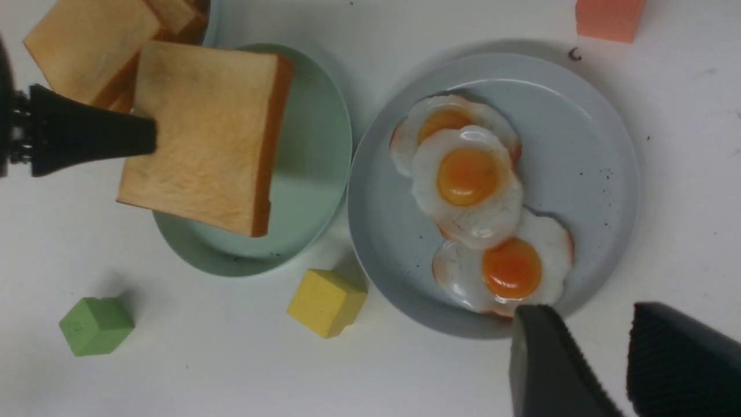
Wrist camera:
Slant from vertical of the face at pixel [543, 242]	86°
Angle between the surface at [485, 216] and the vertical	89°
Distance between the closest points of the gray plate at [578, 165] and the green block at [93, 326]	0.22 meters
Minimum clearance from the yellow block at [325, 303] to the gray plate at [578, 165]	0.01 meters
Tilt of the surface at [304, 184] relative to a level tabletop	1°
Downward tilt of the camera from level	66°
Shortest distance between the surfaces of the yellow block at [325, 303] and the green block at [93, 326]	0.17 meters
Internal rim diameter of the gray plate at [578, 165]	0.18 meters
